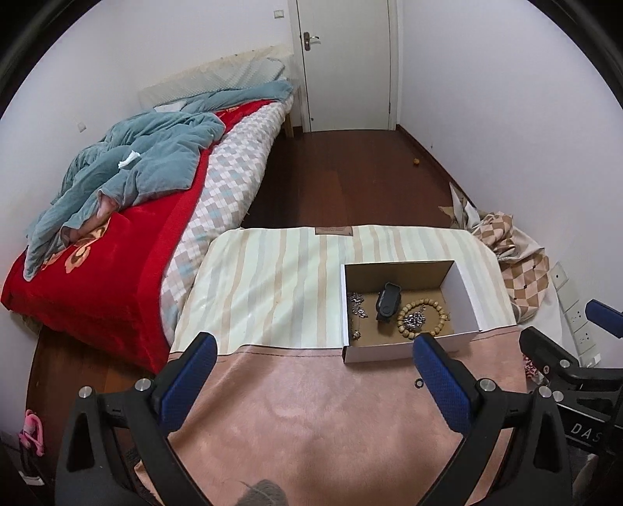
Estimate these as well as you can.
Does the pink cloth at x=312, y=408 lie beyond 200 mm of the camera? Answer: yes
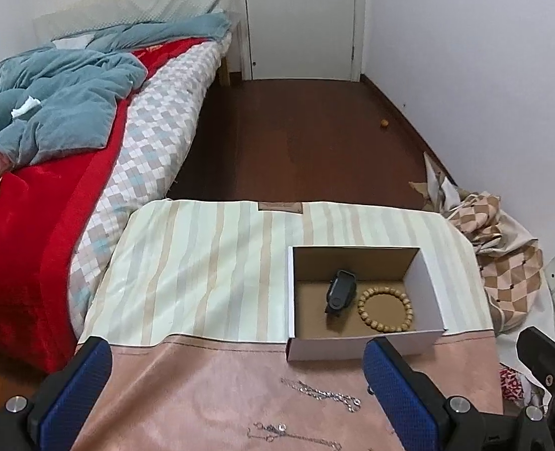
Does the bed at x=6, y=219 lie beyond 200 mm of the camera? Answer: yes
